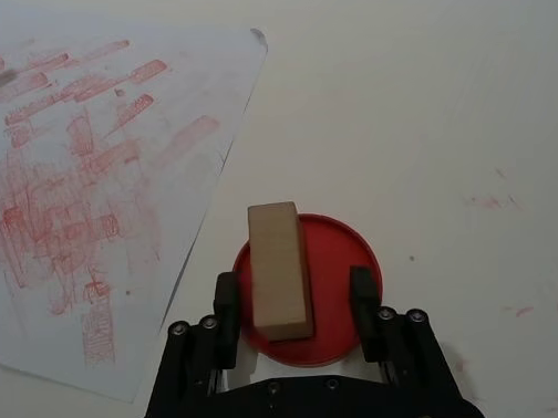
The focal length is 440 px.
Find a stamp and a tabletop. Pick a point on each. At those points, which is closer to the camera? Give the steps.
Stamp: at (280, 269), depth ~ 15.2 cm
Tabletop: at (507, 202), depth ~ 20.3 cm
Comparison: 15.2 < 20.3
Closer: stamp
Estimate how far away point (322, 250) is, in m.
0.186
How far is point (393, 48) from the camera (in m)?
0.252
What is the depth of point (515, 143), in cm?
21.9
